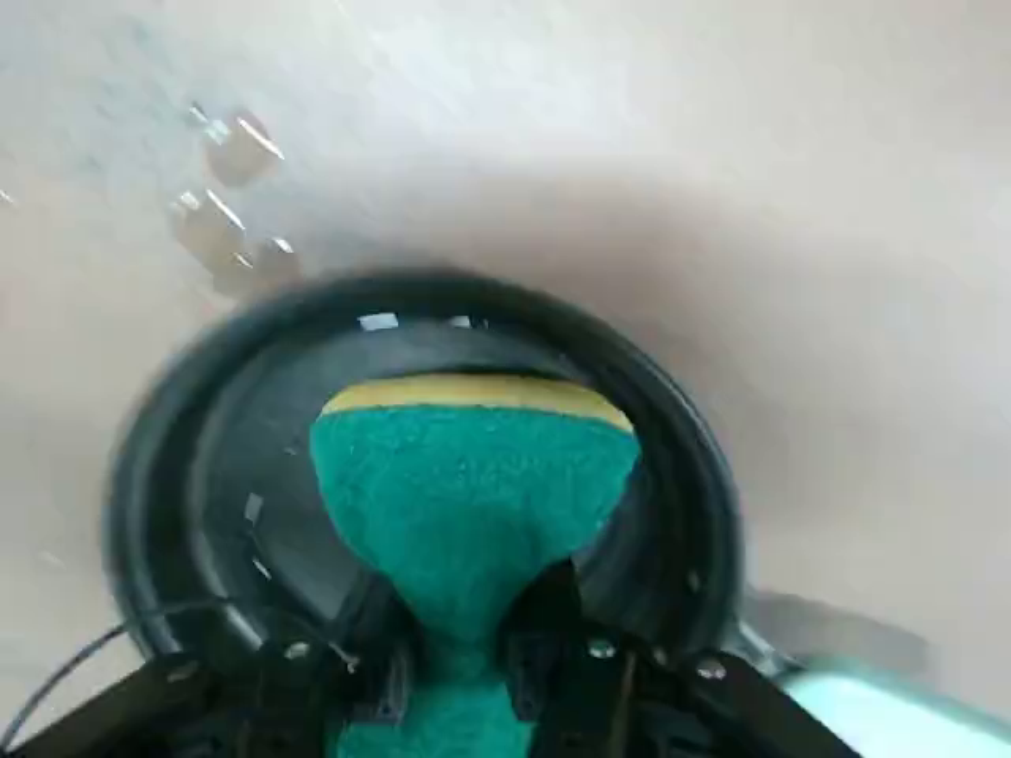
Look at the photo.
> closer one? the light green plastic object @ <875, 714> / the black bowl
I'd say the light green plastic object.
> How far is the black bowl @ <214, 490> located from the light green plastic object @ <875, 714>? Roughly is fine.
It comes to 19 centimeters.
